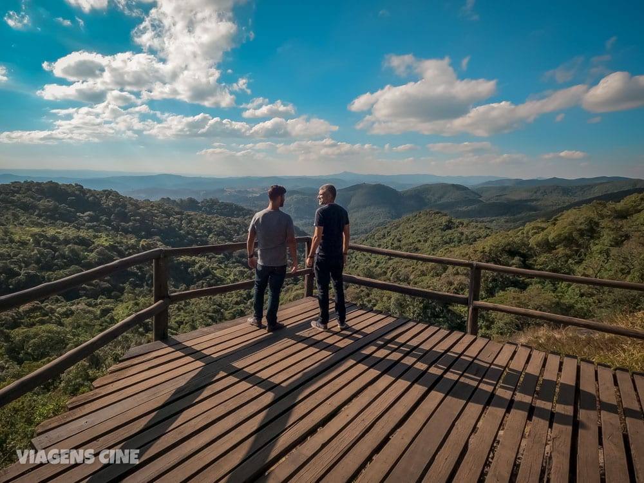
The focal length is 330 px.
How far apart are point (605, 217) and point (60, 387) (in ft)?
120

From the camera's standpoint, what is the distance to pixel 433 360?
3.40m

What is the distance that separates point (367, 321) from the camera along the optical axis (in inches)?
177

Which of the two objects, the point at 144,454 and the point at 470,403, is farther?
the point at 470,403

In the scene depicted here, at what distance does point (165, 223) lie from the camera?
181ft

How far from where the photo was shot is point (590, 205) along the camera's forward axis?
33812 millimetres

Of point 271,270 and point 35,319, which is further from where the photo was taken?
point 35,319

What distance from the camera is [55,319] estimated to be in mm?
20453

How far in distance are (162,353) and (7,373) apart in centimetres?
1252

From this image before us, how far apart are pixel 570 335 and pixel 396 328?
320 cm

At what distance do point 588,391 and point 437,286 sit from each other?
80.8 ft

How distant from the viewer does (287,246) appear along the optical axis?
3.96 meters

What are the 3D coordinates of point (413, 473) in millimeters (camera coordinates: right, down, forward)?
(523, 1319, 1895)

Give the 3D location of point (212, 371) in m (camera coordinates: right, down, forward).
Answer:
(-0.99, 1.18, 3.01)

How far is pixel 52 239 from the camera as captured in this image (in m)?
36.3

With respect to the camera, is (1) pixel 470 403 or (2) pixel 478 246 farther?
(2) pixel 478 246

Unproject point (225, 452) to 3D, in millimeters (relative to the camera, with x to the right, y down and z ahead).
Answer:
(-582, 1267, 1997)

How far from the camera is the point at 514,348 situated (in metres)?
3.77

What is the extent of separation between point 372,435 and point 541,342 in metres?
3.76

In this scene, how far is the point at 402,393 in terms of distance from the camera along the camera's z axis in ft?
9.02

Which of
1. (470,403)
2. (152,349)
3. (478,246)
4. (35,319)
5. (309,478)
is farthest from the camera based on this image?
(478,246)

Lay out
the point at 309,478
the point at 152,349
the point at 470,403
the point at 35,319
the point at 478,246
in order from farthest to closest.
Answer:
the point at 478,246 > the point at 35,319 > the point at 152,349 > the point at 470,403 > the point at 309,478

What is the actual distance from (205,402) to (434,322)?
18628 mm
